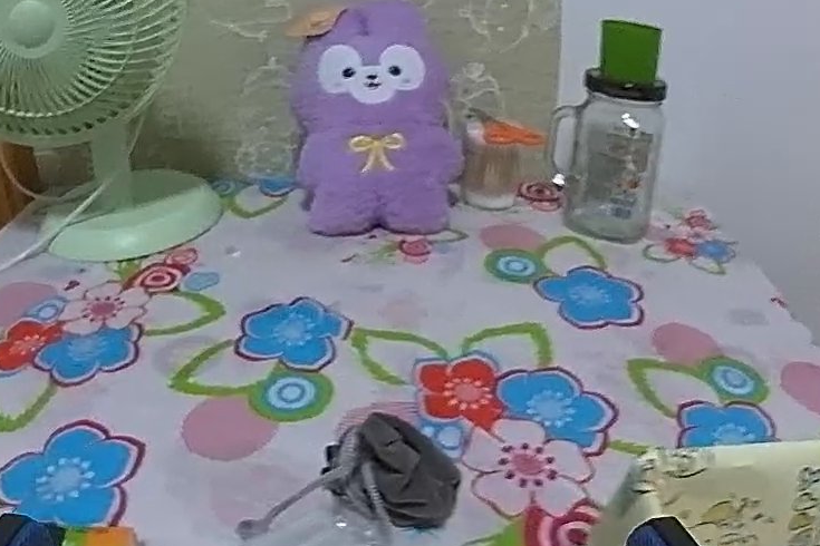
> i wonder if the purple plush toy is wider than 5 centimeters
yes
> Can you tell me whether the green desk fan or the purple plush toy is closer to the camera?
Closer: the green desk fan
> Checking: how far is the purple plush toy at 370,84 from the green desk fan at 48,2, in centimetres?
My estimate is 27.3 centimeters.
